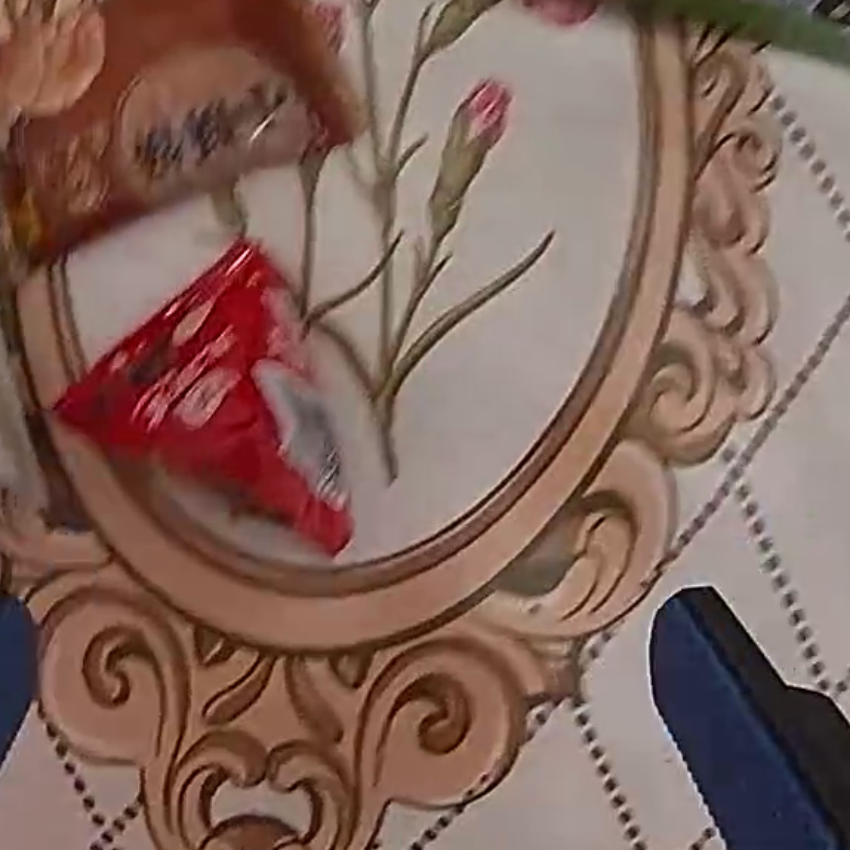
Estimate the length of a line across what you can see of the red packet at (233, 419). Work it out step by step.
Real span ≈ 6.4 cm
Endpoints: (147, 320), (343, 546)
Span in the image = sqrt((343 - 147)^2 + (546 - 320)^2) = 299 px
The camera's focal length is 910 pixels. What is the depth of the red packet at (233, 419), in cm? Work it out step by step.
Distance = focal length * real span / span in the image = 910 * 6.4 / 299 = 19.5 cm
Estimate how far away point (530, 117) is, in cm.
20.6
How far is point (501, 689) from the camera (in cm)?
18.7
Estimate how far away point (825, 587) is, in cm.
18.4
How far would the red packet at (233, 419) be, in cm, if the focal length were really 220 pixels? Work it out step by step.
Distance = focal length * real span / span in the image = 220 * 6.4 / 299 = 4.7 cm
